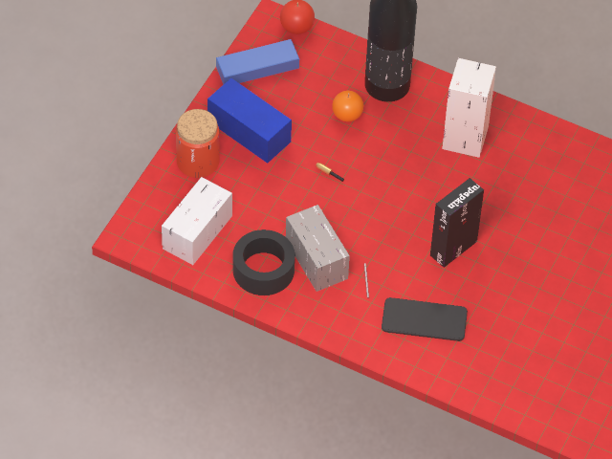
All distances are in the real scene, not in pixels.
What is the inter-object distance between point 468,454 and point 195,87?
1.172 meters

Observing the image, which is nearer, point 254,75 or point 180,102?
point 254,75

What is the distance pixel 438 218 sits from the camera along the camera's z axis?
459.0cm

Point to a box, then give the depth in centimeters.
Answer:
(456,222), 459.1 centimeters

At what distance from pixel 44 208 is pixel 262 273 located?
1370mm

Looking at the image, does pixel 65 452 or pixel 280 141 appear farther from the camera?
pixel 65 452

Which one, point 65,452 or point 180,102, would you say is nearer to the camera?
point 65,452

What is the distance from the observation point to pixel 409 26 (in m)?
4.740

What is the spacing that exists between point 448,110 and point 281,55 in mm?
377

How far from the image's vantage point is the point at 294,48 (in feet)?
16.194

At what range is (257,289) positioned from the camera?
4.625 meters

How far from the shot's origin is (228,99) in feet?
15.781

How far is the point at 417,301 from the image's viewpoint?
182.31 inches

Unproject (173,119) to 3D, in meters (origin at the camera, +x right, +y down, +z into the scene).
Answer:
(-0.312, -0.260, 6.029)

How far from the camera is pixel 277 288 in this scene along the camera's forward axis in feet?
15.199

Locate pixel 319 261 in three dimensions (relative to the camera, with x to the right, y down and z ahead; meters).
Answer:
(0.025, 0.058, 4.595)

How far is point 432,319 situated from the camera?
4.609m

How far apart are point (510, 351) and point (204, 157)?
67.4 cm
